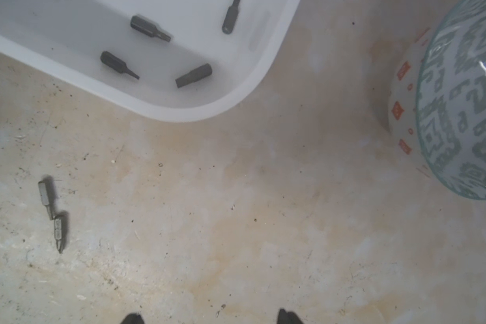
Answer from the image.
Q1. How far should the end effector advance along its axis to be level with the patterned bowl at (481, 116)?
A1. 13.4 centimeters

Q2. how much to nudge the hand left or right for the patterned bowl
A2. right: 20.2 centimeters

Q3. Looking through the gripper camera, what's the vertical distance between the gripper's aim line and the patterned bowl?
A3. up: 2.8 centimeters

